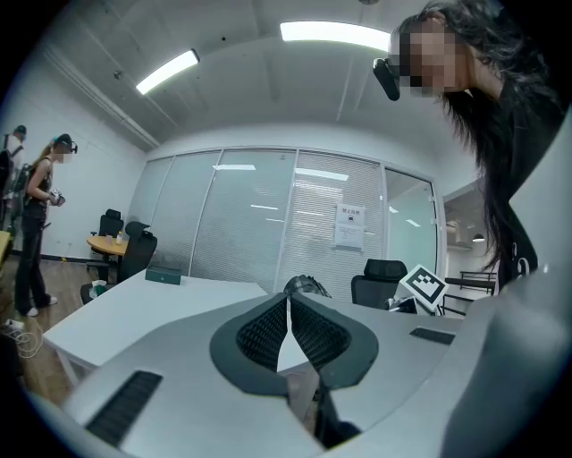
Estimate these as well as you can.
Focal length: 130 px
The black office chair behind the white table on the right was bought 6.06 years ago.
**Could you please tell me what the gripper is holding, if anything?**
It doesn't appear to be holding anything.

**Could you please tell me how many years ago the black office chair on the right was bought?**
The black office chair on the right was bought 6.06 years ago.

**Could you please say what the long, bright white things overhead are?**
Ceiling lights.

**The surface at (x=334, y=257) is how far from the camera? A rough figure will do.**
Approx. 4 feet.

**Between the spot at (x=307, y=285) and the surface at (x=223, y=195), how much farther out is the latter? A rough figure will do.**
Approx. 4 feet.

**I'd like the distance from the camera to the surface at (x=326, y=203). A rough figure will do.**
Approx. 5 feet.

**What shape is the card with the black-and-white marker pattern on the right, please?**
Square, tilted like a diamond.

